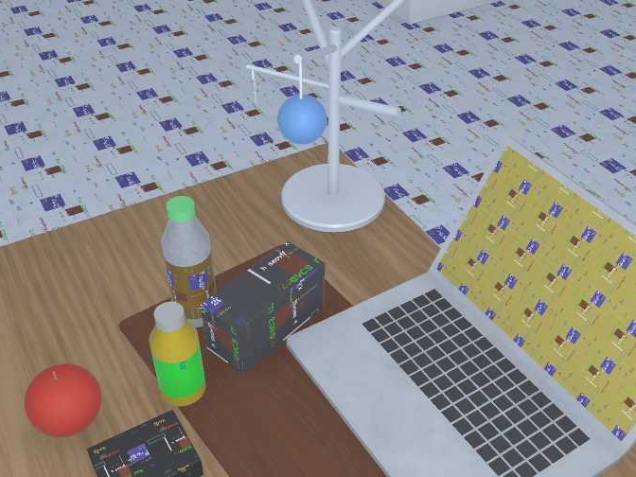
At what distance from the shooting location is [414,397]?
2.766ft

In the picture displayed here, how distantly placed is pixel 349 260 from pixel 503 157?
0.806ft

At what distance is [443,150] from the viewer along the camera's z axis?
271.8 centimetres

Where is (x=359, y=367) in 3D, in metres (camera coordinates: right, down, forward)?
(0.047, 0.147, 0.874)

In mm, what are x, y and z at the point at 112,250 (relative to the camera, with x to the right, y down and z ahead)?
(-276, 16, 1046)

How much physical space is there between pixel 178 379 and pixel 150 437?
0.066 metres

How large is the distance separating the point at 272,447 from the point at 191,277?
0.212 m

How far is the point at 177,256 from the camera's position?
0.862m

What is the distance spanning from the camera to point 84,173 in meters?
2.618

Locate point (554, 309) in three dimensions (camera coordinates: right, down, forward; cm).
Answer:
(26.5, 7.9, 85.5)

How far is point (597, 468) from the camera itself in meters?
0.773

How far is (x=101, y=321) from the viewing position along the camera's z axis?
94.8cm

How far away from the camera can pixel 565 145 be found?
2.745 m

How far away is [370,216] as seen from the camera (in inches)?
42.48

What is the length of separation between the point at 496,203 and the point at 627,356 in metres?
0.236

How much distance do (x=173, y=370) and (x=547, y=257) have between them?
43.1 centimetres

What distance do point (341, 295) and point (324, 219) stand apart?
139 millimetres

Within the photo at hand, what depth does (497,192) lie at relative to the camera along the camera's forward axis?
0.922 meters
